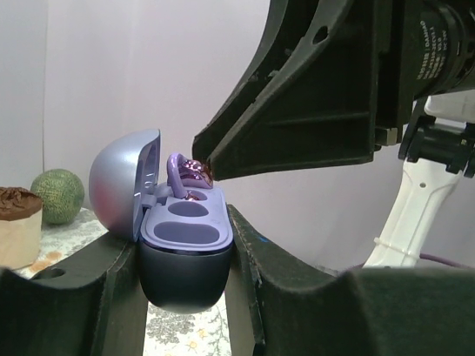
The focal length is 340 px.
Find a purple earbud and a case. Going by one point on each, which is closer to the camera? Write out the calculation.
Purple earbud: pixel (184, 173), depth ≈ 13.4 cm
Case: pixel (183, 235), depth ≈ 10.0 cm
Compare the depths: 10.0 < 13.4
Closer: case
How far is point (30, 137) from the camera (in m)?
0.880
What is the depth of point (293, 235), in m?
0.747
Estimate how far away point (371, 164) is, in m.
0.660
